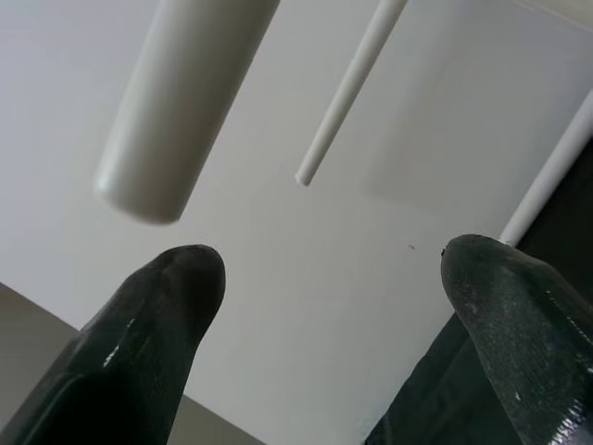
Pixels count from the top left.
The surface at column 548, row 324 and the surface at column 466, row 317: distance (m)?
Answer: 0.028 metres
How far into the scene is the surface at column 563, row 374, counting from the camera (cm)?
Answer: I'd say 5.9 centimetres.
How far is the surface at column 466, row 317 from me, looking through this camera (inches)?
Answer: The camera is 3.5 inches from the surface at column 466, row 317.
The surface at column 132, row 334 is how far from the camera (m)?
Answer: Maybe 0.062 metres.
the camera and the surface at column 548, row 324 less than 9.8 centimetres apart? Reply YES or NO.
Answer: YES.
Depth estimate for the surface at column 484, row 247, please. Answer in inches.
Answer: 3.4 inches from the camera.
